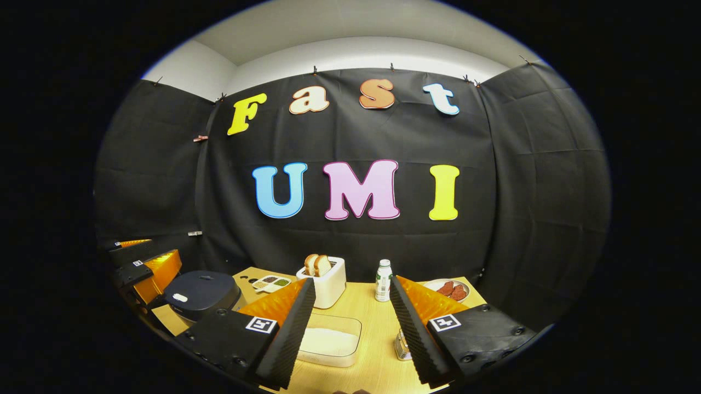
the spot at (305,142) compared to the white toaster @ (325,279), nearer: the white toaster @ (325,279)
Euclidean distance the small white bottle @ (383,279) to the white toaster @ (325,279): 211 mm
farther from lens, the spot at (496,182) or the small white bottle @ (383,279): the spot at (496,182)
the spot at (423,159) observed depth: 827 mm
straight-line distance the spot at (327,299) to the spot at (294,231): 451 mm
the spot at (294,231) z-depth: 870 mm
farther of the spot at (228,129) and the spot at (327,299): the spot at (228,129)
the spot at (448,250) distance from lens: 811 mm
